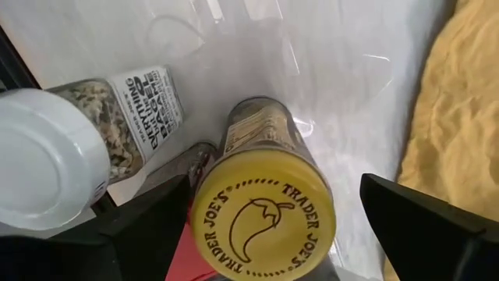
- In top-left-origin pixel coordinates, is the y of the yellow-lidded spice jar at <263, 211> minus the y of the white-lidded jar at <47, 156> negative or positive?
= positive
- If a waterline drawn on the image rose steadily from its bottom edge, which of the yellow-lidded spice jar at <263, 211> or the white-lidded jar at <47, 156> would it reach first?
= the yellow-lidded spice jar
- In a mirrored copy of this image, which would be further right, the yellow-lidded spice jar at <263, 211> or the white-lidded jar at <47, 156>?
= the white-lidded jar
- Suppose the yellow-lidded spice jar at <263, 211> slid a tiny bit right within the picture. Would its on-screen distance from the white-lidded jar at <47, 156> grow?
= yes
